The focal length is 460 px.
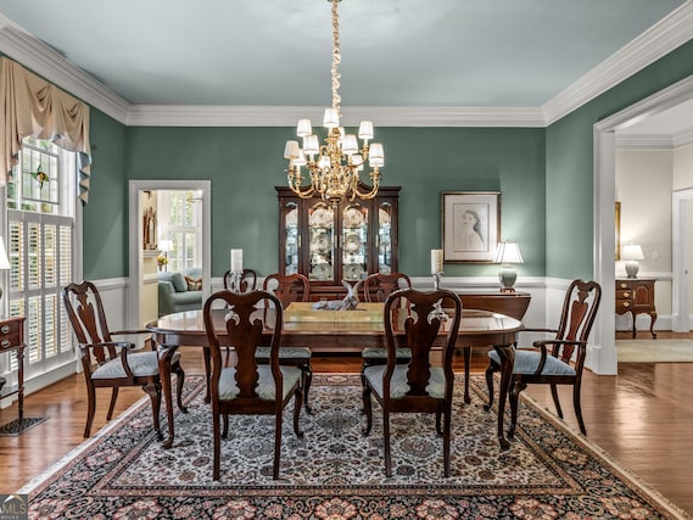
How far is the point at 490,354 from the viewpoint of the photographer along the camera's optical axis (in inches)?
125

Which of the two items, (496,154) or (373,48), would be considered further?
(496,154)

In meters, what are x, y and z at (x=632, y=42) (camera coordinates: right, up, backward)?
(2.34, 1.78, -3.81)

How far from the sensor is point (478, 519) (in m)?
1.99

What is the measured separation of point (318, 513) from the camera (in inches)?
80.1

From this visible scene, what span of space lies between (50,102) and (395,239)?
11.6 ft

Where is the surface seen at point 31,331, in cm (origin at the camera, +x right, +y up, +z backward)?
(-269, -61, -389)

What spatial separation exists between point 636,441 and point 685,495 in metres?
0.65

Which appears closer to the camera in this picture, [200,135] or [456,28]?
[456,28]

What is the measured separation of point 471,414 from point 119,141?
4.75 m

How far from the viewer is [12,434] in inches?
114

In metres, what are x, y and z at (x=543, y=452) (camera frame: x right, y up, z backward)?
(1.13, -1.10, -2.66)

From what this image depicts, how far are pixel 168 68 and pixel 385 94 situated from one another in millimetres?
2205

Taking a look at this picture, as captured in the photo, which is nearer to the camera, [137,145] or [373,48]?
[373,48]

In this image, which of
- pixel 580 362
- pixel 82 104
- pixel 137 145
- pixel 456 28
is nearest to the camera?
pixel 580 362

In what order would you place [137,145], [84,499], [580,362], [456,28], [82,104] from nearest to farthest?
[84,499] → [580,362] → [456,28] → [82,104] → [137,145]

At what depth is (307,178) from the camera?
18.0 feet

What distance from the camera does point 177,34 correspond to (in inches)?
143

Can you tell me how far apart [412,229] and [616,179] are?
344 centimetres

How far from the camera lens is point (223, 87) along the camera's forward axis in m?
4.77

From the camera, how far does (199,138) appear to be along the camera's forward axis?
5479 millimetres

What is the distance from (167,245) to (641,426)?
7301 mm

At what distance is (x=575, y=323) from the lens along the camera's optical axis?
9.88 feet
